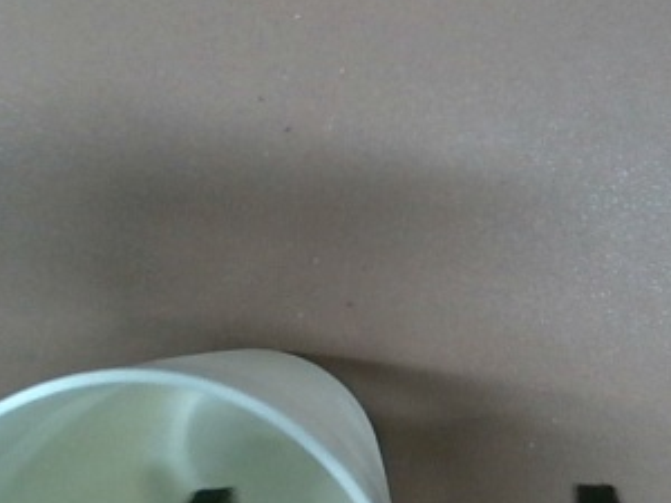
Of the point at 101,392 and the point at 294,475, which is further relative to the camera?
the point at 294,475

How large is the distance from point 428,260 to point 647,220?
0.05 m

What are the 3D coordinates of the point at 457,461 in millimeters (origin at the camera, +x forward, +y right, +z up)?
(198, 28, -48)

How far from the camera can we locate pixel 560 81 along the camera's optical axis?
0.19 meters

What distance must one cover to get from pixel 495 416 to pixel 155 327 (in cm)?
8.0

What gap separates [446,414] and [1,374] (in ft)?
0.34

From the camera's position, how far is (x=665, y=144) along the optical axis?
0.19 metres

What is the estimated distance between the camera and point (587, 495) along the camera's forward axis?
14.7 centimetres

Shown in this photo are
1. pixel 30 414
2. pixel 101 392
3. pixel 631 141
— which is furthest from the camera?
pixel 631 141

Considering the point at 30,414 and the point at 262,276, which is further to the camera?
the point at 262,276

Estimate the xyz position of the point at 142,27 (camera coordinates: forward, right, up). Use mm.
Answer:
(204, -44, 52)

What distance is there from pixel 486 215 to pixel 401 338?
34mm

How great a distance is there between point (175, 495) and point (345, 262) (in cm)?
6.6

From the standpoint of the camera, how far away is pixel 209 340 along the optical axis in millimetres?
205

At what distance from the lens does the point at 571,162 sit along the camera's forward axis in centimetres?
19.2

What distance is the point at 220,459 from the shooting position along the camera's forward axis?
206mm

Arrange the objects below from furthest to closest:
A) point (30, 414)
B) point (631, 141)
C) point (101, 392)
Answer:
point (631, 141)
point (101, 392)
point (30, 414)

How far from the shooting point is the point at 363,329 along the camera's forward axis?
200 millimetres

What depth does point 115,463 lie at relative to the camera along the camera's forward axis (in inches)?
7.80

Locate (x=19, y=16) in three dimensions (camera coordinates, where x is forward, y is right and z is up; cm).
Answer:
(20.7, -7.2, 5.4)

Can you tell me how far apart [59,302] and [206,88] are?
0.196ft

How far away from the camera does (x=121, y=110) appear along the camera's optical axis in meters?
0.20

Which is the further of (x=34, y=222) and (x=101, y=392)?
(x=34, y=222)
